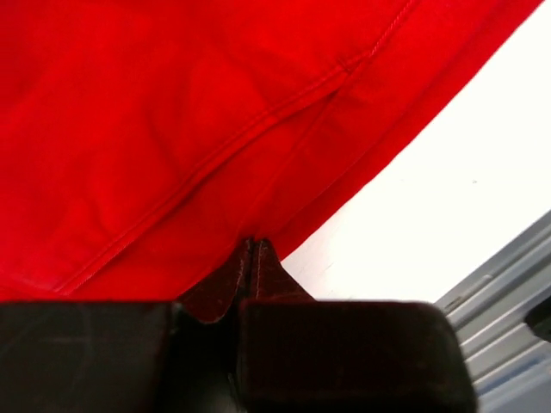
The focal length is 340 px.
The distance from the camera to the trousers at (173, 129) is 140 mm.
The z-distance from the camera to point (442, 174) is 152 mm.
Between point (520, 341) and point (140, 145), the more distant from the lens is point (520, 341).
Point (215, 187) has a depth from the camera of 151 mm.
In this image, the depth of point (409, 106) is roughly 133 mm.
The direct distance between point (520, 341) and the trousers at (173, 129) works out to 262 mm.
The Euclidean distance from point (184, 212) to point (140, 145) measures 35 mm.
